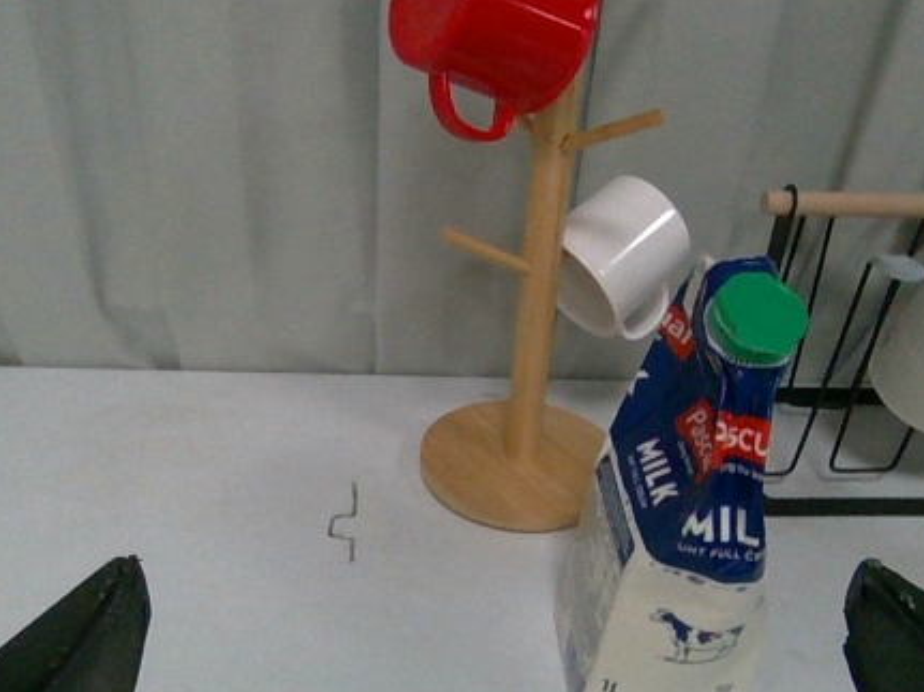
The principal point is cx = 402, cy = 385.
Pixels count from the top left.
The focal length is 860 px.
> Where would the cup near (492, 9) be in the camera's coordinate system (x right, y down, z forward)? Give x, y, z in cm.
(3.6, -15.4, 35.0)
> What are the camera-frame x, y, z coordinates of the wooden mug tree, in cm? The axes are x right, y down, z forward.
(6.6, 4.8, 52.4)
